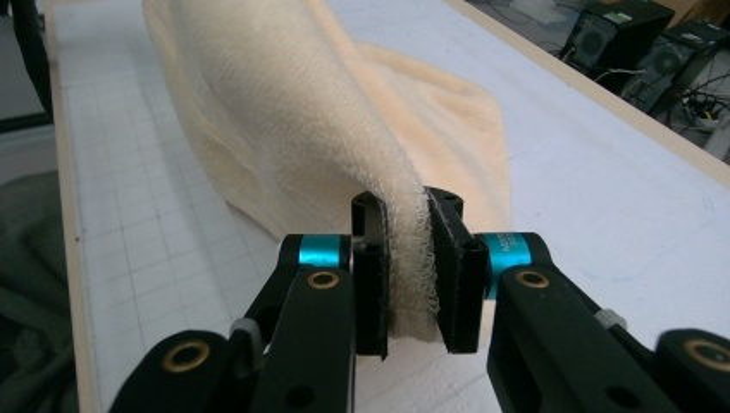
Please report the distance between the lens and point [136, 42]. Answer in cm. 42.1 centimeters
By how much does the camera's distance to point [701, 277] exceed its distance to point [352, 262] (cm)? 18.9 centimeters
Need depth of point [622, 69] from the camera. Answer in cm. 150.1 centimeters
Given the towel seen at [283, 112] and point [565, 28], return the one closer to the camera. The towel seen at [283, 112]
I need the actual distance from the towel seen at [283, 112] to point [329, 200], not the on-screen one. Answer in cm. 3.9 centimeters
